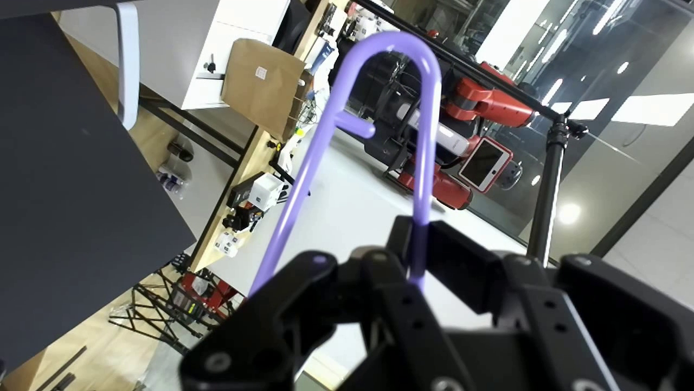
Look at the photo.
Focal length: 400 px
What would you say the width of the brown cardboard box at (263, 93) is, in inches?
It's about 11.2 in across.
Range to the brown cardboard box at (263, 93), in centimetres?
It's 138.1 cm away.
